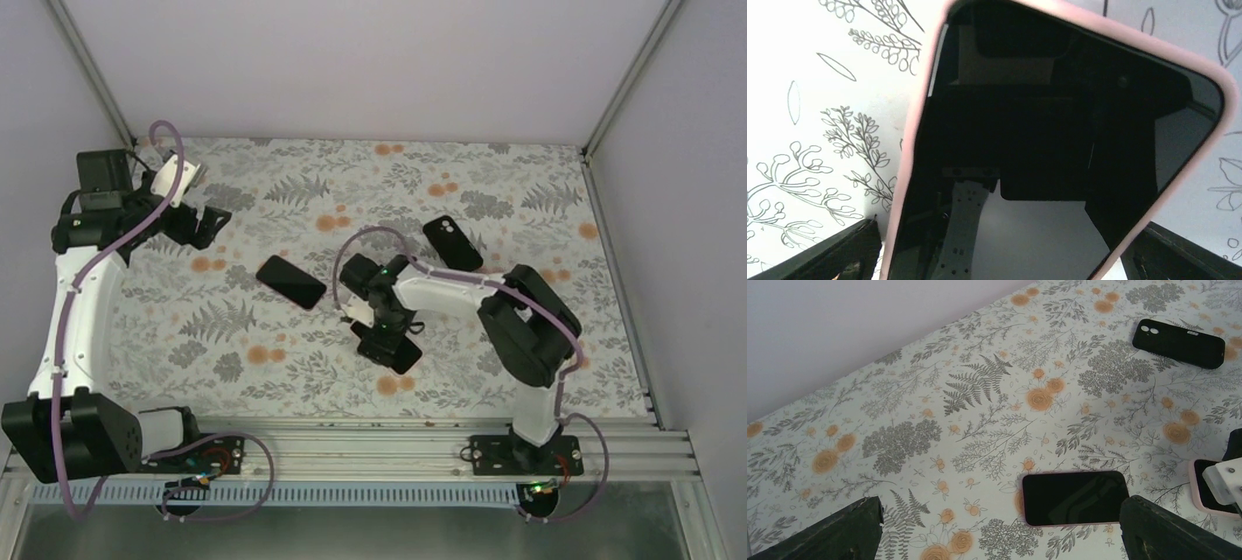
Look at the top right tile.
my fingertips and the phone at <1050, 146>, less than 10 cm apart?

Yes.

